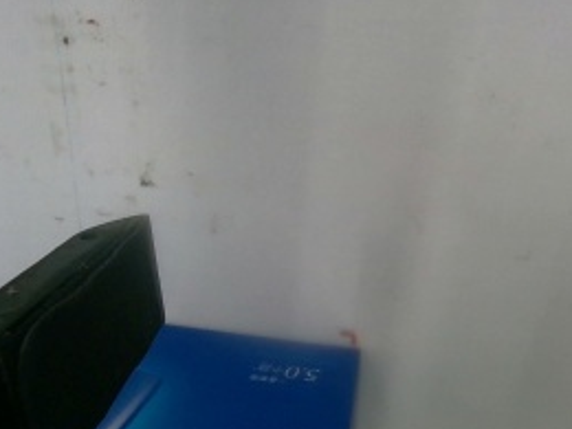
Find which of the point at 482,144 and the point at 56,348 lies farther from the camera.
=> point at 482,144
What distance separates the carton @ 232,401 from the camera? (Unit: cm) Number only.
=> 22.3
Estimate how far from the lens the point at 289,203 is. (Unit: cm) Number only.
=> 24.6
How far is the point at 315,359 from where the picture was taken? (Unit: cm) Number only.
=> 25.4
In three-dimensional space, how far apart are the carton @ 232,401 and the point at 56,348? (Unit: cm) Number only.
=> 17.0
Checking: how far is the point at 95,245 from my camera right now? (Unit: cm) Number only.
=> 8.3
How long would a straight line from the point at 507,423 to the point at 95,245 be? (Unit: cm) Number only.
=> 26.5
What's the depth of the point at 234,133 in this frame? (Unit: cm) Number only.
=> 24.0
